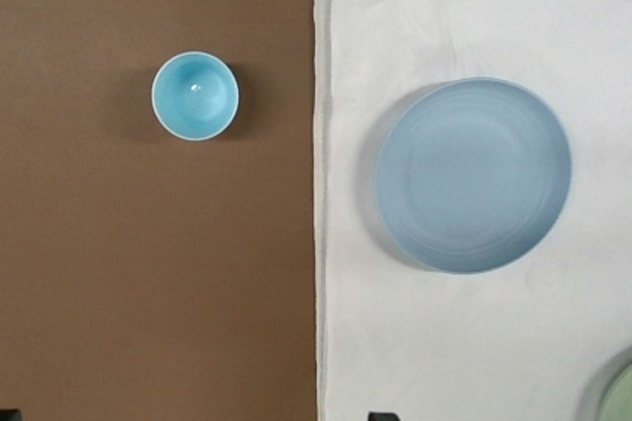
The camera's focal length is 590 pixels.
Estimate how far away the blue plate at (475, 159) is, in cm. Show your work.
True size ≈ 19.6 cm
Edge pixels: (473, 79), (473, 272)
Apparent size = 272 − 79 = 193 px
Distance from the camera = focal length × true size / apparent size = 590 × 19.6 / 193 = 59.9 cm
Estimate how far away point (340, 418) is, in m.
0.659
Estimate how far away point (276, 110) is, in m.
0.593
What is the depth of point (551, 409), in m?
0.650
